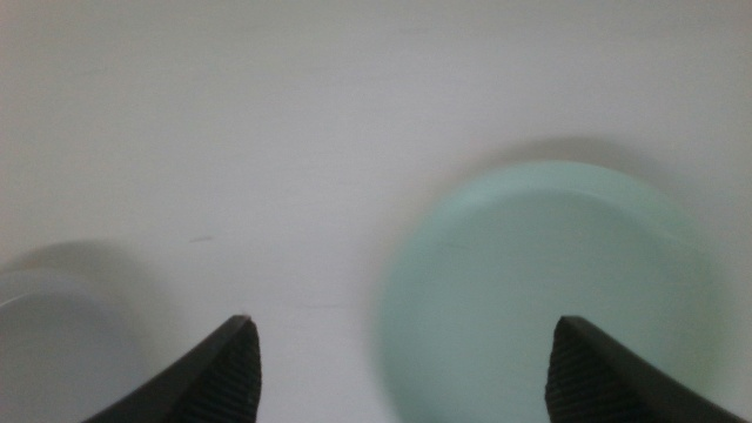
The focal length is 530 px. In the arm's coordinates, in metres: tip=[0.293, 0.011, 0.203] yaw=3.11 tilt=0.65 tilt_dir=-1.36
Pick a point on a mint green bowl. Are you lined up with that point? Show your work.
Mint green bowl: at (546, 288)
Spot straight below the gripper: (447, 363)
Offset right in the image ≈ 0.058 m
Offset up in the image ≈ 0.041 m
Image right, in the arm's axes = (cos(yaw), sin(yaw)) = (cos(3.11), sin(3.11)) = (-1.000, 0.032)
Image up, in the arm's axes = (-sin(yaw), cos(yaw)) = (-0.032, -1.000)
Move = offset right × image right + offset up × image up = 0.058 × (-1.000, 0.032) + 0.041 × (-0.032, -1.000) = (-0.059, -0.039) m
Goal = tip + move = (0.293, 0.011) + (-0.059, -0.039) = (0.234, -0.028) m
Length of the move = √((-0.059)² + (-0.039)²) = 0.071 m
Lined up (within 0.02 m)? 0.071 ≥ 0.02, so no
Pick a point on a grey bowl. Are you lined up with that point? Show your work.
Grey bowl: at (53, 341)
Spot straight below the gripper: (447, 363)
Offset right in the image ≈ -0.253 m
Offset up in the image ≈ 0.012 m
Image right, in the arm's axes = (cos(yaw), sin(yaw)) = (cos(3.11), sin(3.11)) = (-1.000, 0.032)
Image up, in the arm's axes = (-sin(yaw), cos(yaw)) = (-0.032, -1.000)
Move = offset right × image right + offset up × image up = -0.253 × (-1.000, 0.032) + 0.012 × (-0.032, -1.000) = (0.253, -0.020) m
Goal = tip + move = (0.293, 0.011) + (0.253, -0.020) = (0.546, -0.009) m
Length of the move = √(0.253² + (-0.020)²) = 0.254 m
Lined up (within 0.02 m)? 0.254 ≥ 0.02, so no
